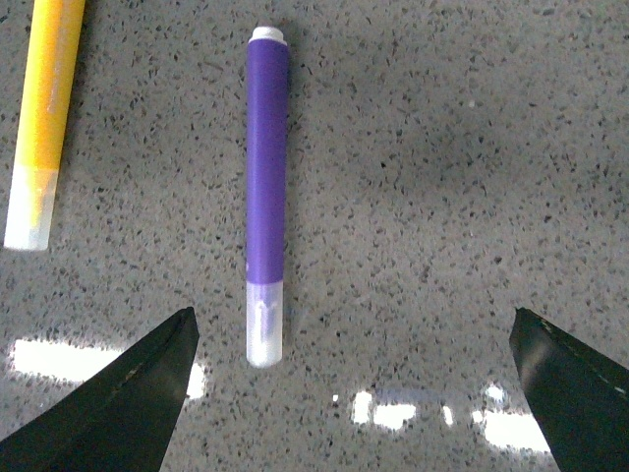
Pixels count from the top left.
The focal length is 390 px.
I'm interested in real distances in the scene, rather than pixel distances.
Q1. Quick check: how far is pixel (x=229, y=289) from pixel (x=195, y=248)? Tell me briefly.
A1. 2.3 cm

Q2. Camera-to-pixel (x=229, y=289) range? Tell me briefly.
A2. That's 16.8 cm.

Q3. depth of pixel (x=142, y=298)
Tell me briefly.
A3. Somewhere near 17.1 cm.

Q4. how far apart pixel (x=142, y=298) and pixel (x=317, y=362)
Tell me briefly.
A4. Around 8.1 cm.

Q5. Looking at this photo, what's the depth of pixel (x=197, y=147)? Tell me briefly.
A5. 16.2 cm from the camera.

